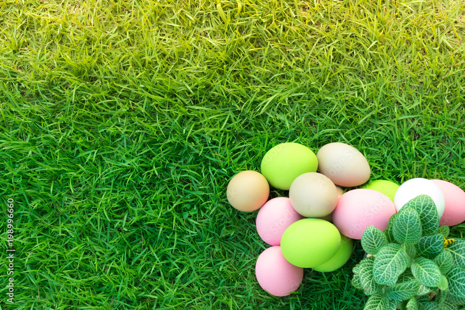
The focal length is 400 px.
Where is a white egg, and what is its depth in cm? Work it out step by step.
Position in the image: (417, 190)
Edges: (396, 191), (443, 195)
Size in the image = sqrt((443 - 396)^2 + (195 - 191)^2) = 47 px
Real size ≈ 4.4 cm
Distance from the camera = focal length * real size / size in the image = 400 * 4.4 / 47 = 37.4 cm
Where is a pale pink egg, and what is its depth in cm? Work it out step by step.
Position in the image: (362, 212)
Edges: (332, 220), (393, 203)
Size in the image = sqrt((393 - 332)^2 + (220 - 203)^2) = 63 px
Real size ≈ 5.9 cm
Distance from the camera = focal length * real size / size in the image = 400 * 5.9 / 63 = 37.5 cm
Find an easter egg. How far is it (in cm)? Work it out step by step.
Position in the image: (310, 242)
Edges: (281, 249), (340, 235)
Size in the image = sqrt((340 - 281)^2 + (249 - 235)^2) = 61 px
Real size ≈ 5.6 cm
Distance from the camera = focal length * real size / size in the image = 400 * 5.6 / 61 = 36.7 cm
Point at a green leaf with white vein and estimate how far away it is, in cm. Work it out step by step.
Position in the image: (389, 264)
Edges: (381, 284), (397, 244)
Size in the image = sqrt((397 - 381)^2 + (284 - 244)^2) = 43 px
Real size ≈ 3.6 cm
Distance from the camera = focal length * real size / size in the image = 400 * 3.6 / 43 = 33.5 cm
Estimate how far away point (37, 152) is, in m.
0.458
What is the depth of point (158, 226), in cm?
44.3
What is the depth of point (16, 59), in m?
0.474
